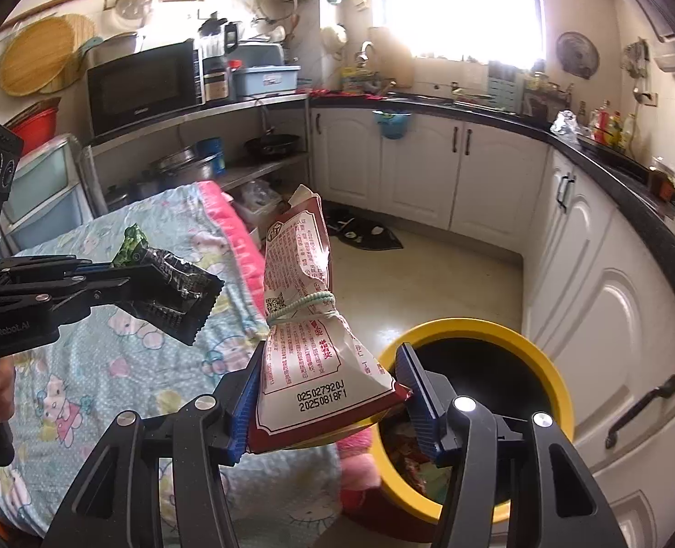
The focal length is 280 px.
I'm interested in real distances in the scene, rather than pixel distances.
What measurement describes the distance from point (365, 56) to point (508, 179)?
1.01m

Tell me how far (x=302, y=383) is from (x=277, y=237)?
0.08m

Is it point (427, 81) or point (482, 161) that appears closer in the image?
point (482, 161)

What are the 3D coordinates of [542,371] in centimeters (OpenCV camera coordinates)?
(27.1, 12.6, 28.0)

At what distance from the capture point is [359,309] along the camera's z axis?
110.6cm

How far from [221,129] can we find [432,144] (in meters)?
1.14

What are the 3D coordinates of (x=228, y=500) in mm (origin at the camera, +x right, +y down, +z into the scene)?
(-84, 176, 152)

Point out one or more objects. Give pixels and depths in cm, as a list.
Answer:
- microwave (145, 83): 59.4 cm
- yellow-rimmed black trash bin (543, 358): 29.0 cm

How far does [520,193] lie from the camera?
1.06m

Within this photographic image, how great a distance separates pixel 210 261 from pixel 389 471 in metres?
0.36

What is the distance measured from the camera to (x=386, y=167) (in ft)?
4.53

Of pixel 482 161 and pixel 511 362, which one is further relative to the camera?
pixel 482 161

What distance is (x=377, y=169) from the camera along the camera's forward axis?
4.645ft

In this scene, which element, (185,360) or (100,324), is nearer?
(185,360)

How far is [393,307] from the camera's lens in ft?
3.63

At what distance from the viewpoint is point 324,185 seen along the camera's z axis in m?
1.66

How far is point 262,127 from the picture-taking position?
1.58m

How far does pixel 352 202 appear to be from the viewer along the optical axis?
1.62m
